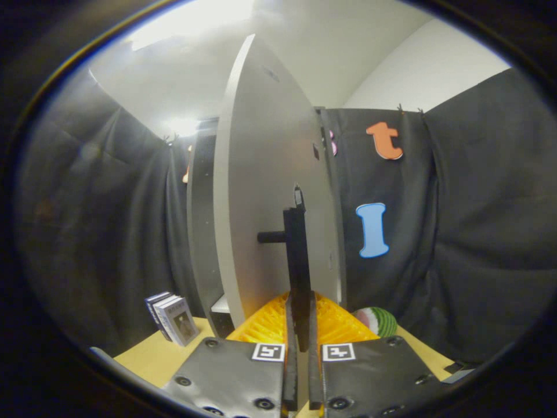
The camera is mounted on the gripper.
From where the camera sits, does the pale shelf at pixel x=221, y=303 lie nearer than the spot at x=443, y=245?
yes
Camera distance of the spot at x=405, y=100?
approx. 932 millimeters
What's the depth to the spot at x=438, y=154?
approx. 724 millimeters
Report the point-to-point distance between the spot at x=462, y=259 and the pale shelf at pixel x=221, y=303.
approx. 1032 millimeters
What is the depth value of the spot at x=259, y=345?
approx. 66 millimeters
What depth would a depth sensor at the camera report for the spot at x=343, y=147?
approx. 916 millimeters
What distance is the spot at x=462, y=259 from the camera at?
approx. 547 millimeters
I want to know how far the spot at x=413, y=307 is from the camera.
approx. 743 millimeters
